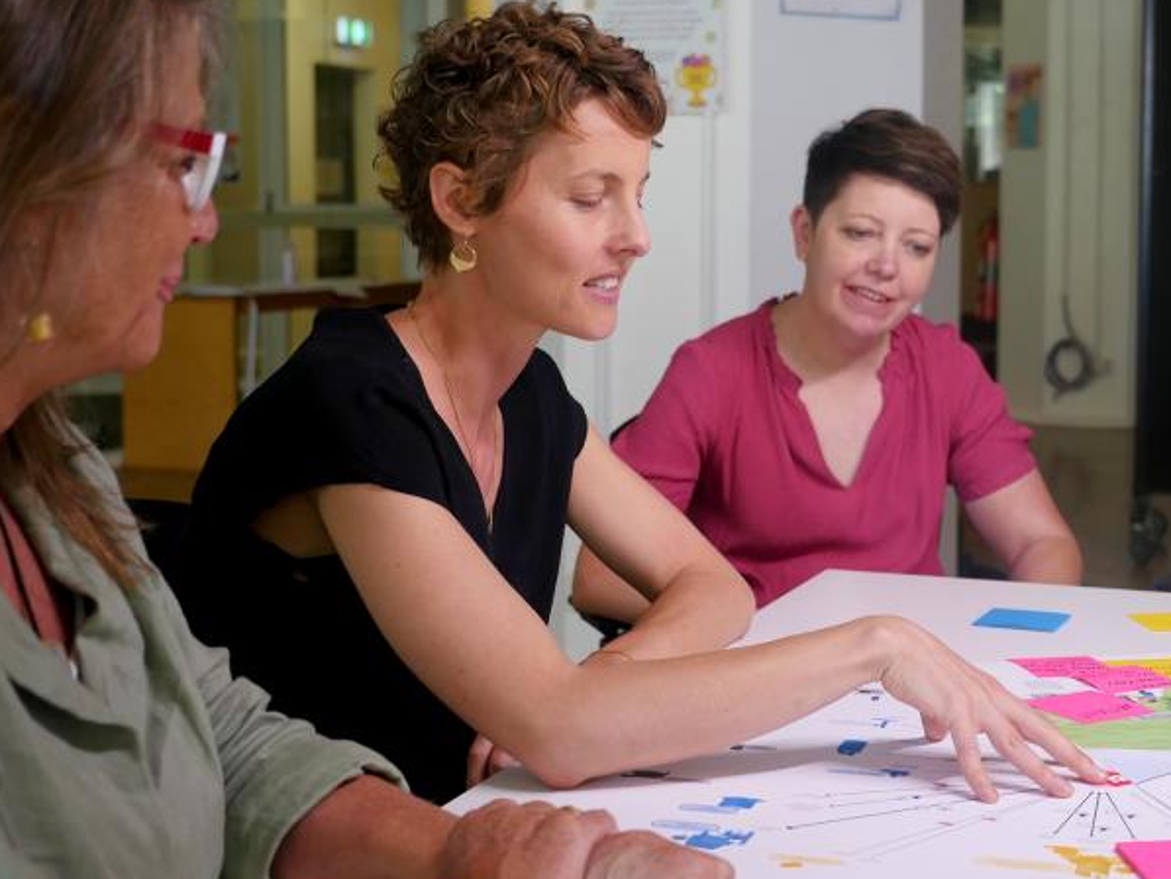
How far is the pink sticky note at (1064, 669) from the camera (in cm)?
208.2
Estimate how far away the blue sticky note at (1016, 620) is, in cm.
235.7
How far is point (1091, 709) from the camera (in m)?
1.890
